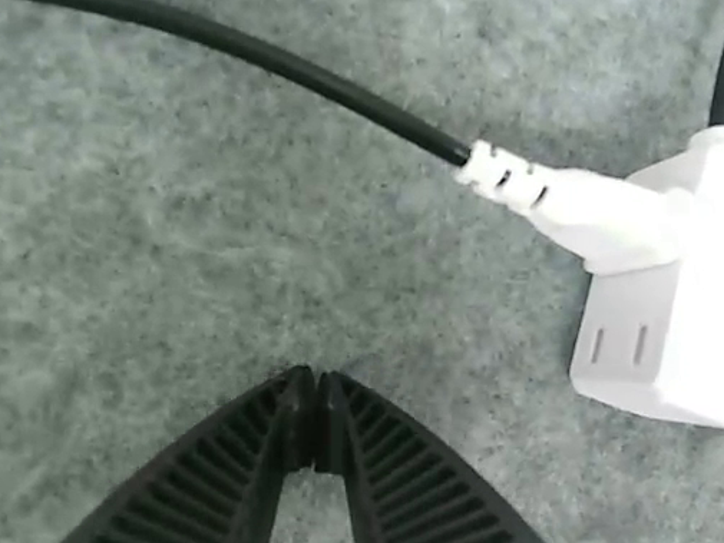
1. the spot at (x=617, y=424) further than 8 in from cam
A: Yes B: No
B
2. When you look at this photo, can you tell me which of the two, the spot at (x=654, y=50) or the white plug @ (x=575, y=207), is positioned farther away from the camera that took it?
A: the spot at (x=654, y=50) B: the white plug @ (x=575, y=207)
A
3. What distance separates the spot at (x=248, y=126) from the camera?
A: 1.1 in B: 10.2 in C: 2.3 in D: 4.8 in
D
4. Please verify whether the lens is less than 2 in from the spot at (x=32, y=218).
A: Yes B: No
B
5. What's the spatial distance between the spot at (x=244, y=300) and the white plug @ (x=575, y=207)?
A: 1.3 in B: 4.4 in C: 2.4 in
C
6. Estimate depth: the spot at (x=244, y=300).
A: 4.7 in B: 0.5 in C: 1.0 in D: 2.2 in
A
